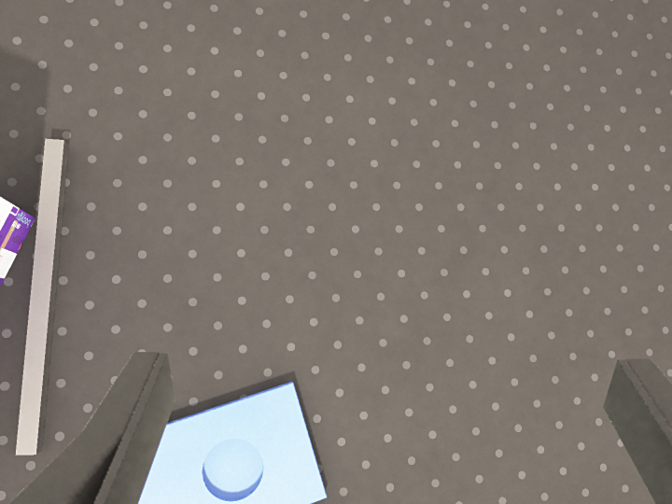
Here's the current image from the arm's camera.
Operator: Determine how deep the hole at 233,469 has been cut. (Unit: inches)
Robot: Roughly 0.2 inches.
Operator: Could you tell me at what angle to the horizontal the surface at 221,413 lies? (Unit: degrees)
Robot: Roughly 0 deg.
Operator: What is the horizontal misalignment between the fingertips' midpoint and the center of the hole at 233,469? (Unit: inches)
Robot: Roughly 2.8 inches.
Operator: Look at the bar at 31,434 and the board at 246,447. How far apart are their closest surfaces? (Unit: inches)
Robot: Roughly 1.0 inches.
